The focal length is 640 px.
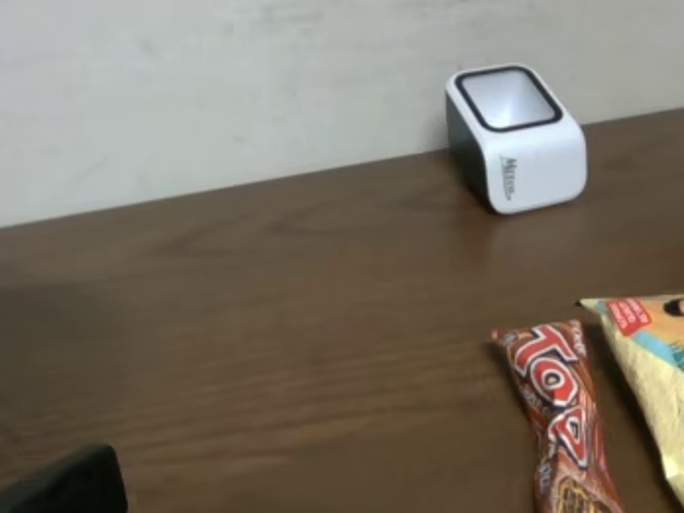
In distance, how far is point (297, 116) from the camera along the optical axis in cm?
60.9

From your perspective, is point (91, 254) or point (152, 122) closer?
point (91, 254)

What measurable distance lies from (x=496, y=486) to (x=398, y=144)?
0.410 metres

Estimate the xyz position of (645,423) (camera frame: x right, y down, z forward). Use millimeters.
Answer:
(151, 84, 301)

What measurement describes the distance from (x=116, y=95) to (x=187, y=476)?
1.211 ft

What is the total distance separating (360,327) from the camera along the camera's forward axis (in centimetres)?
41.2

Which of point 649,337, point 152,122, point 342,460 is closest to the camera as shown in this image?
point 649,337

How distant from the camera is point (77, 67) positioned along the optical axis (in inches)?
22.12

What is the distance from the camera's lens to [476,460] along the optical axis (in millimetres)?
305

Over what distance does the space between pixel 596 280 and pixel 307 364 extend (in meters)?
0.201

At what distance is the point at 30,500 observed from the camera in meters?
0.080

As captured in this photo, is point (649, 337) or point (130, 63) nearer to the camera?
point (649, 337)

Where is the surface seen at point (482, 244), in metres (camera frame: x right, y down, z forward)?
(0.108, -0.009, 0.478)

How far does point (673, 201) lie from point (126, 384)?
16.85 inches

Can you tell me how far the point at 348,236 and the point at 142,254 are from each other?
0.548 ft

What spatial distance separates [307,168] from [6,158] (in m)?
0.258

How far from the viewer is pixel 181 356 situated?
414mm

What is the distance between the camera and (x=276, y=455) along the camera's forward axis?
0.329 meters

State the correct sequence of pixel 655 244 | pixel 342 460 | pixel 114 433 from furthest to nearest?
pixel 655 244
pixel 114 433
pixel 342 460

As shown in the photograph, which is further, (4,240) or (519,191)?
(4,240)

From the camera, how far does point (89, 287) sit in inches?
19.79

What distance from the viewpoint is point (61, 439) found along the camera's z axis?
36.5 cm

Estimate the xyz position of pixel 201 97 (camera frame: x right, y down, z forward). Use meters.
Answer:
(-0.122, -0.141, 0.588)
